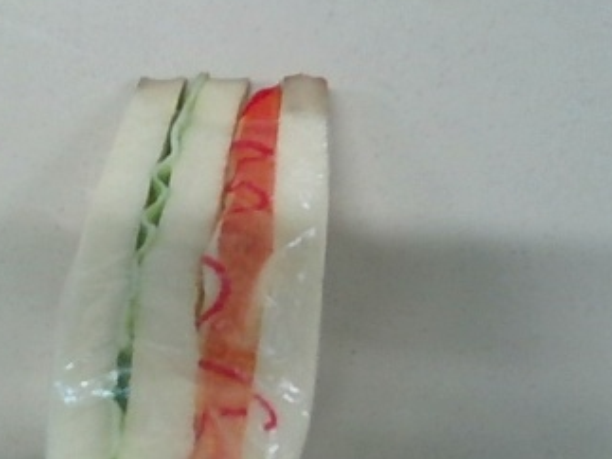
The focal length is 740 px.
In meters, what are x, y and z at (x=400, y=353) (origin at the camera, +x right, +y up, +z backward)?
(0.026, -0.034, -0.204)

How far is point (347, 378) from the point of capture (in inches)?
8.03

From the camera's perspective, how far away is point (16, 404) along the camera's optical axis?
196 mm

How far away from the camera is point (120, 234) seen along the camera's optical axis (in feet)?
0.473

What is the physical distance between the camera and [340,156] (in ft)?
0.635

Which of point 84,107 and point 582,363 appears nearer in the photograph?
point 84,107

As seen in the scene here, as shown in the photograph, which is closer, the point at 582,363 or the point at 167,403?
the point at 167,403

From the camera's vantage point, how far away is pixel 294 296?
13.9 centimetres

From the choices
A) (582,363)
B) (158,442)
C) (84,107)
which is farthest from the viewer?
(582,363)

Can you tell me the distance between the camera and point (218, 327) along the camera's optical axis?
0.132m

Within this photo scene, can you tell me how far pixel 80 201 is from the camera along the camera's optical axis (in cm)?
18.9

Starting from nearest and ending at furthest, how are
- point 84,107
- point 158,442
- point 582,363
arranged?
point 158,442 → point 84,107 → point 582,363

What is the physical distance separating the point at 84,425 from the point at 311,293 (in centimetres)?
4.8

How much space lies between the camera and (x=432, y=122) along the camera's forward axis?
0.194 m

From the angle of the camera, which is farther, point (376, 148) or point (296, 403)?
point (376, 148)

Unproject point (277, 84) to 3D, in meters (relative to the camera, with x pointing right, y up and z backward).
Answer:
(-0.008, 0.036, -0.188)

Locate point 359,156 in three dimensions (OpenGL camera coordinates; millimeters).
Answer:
(13, 18, -194)

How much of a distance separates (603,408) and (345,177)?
98mm

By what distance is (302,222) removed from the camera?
149mm

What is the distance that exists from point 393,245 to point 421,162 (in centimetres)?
2.3

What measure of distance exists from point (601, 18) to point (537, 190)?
4.4cm

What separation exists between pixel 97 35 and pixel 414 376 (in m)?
0.123

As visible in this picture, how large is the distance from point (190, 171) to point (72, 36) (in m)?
0.055
